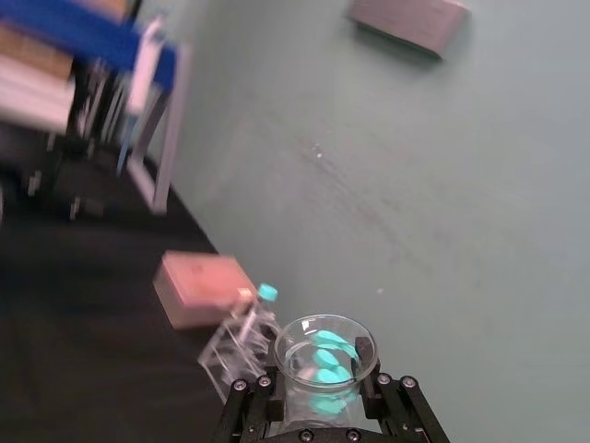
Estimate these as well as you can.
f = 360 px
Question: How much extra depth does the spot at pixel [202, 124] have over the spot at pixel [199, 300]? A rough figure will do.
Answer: 74 centimeters.

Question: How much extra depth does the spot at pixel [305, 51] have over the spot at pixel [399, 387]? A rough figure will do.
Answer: 83 centimeters.

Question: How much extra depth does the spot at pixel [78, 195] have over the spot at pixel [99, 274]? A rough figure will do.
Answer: 8 centimeters.

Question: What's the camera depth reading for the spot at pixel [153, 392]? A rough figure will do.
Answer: 37 centimeters.

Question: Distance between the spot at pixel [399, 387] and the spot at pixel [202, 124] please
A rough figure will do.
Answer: 118 centimeters.

